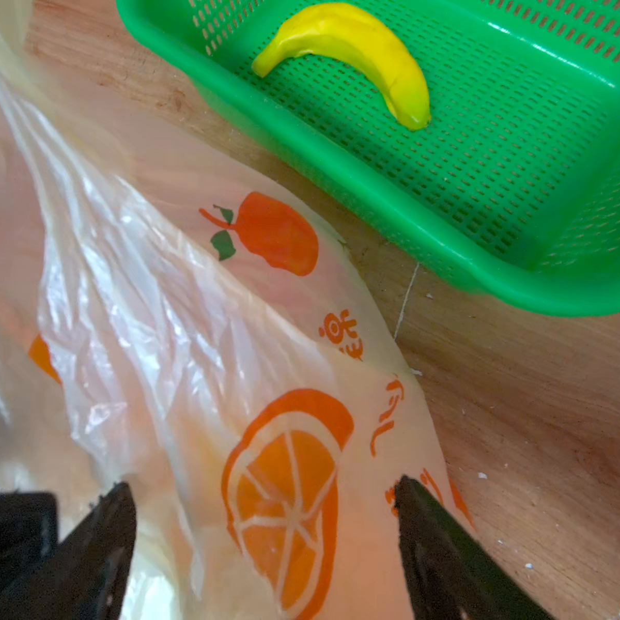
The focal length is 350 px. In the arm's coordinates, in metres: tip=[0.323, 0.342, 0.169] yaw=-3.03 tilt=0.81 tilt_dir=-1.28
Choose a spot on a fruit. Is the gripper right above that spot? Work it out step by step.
Fruit: pixel (331, 29)
Where the gripper would land: (304, 454)
Gap right in the image ≈ 0.037 m
Gap up in the image ≈ 0.305 m
Image right, in the arm's axes = (cos(yaw), sin(yaw)) = (cos(-3.03), sin(-3.03)) = (-0.994, -0.111)
Image up, in the arm's axes = (-sin(yaw), cos(yaw)) = (0.111, -0.994)
Move = gap right × image right + gap up × image up = 0.037 × (-0.994, -0.111) + 0.305 × (0.111, -0.994) = (-0.003, -0.307) m
Target = tip + move = (0.323, 0.342) + (-0.003, -0.307) = (0.320, 0.035) m
Length of the move = √((-0.003)² + (-0.307)²) = 0.307 m
Lined up (within 0.02 m)? 0.307 ≥ 0.02, so no
